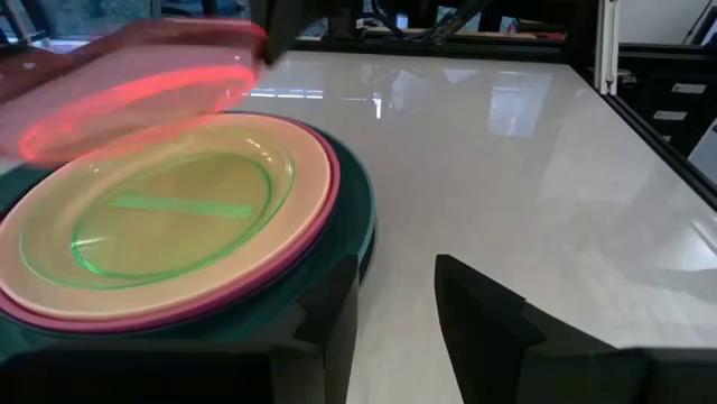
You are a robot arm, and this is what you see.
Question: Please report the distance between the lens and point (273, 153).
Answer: Seen from the camera, point (273, 153) lies at a depth of 25.6 cm.

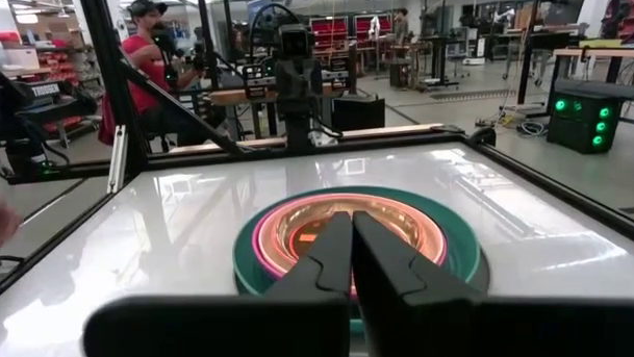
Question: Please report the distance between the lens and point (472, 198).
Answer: Seen from the camera, point (472, 198) lies at a depth of 51.9 cm.

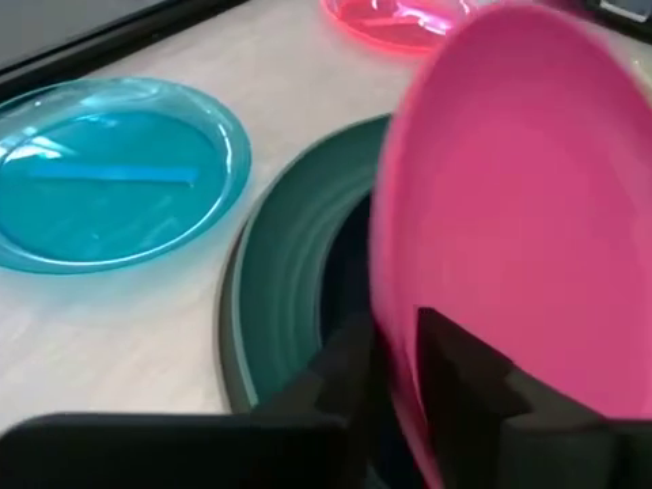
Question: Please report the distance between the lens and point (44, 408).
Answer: Seen from the camera, point (44, 408) lies at a depth of 17.8 cm.

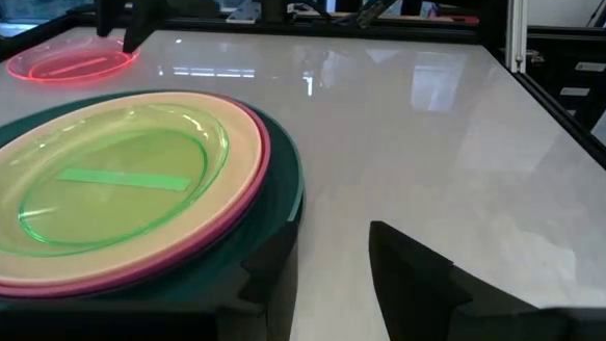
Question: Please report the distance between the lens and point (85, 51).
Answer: Seen from the camera, point (85, 51) lies at a depth of 49.4 cm.

